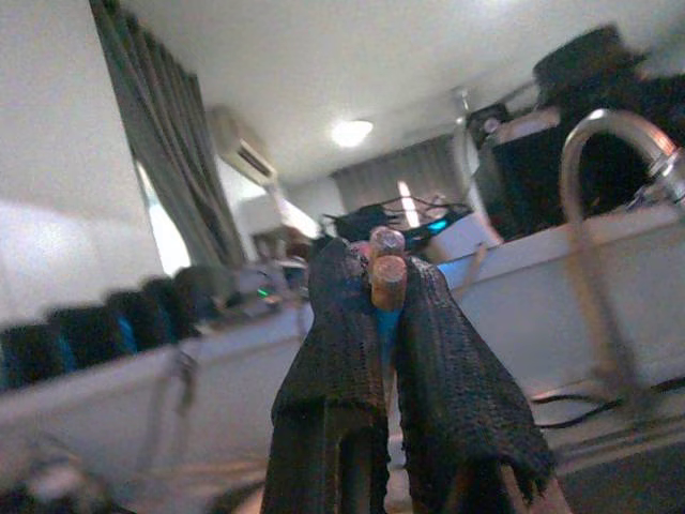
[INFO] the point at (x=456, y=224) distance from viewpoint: 51.2 centimeters.
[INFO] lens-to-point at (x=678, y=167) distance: 30.3 centimeters.
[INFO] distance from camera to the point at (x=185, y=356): 54.4 centimeters.
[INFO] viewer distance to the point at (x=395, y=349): 8.4 centimeters.
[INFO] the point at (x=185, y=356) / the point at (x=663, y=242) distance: 60.5 centimeters.
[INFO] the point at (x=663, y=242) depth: 51.7 centimeters.
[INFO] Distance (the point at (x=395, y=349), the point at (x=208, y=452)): 55.6 centimeters.
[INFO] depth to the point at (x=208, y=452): 55.5 centimeters.
